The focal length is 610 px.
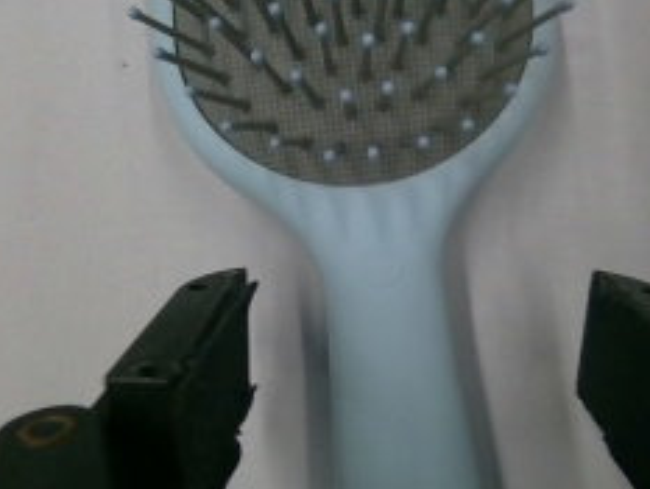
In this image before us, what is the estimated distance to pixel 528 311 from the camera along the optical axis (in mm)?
115

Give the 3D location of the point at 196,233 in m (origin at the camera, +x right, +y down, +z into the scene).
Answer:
(-0.025, -0.002, 0.122)

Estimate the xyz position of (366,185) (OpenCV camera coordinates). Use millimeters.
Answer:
(7, -10, 102)

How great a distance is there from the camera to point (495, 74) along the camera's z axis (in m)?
0.099

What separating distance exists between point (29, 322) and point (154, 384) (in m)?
0.074

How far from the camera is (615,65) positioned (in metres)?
0.119

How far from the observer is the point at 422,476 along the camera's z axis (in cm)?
9.4

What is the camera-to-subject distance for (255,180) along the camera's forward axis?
0.344 feet

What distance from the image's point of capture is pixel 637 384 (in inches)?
3.02

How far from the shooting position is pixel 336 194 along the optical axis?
102 millimetres

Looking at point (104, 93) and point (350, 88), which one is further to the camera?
point (104, 93)

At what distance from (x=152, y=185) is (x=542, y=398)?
0.087 metres

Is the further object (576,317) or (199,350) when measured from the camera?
(576,317)

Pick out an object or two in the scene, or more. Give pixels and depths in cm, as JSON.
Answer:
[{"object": "pale blue handle", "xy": [408, 403], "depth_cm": 9.8}]

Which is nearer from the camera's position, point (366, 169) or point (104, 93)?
point (366, 169)

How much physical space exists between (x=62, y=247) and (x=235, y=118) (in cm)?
4.9

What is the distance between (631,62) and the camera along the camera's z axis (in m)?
0.119

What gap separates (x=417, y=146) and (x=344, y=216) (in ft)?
0.055
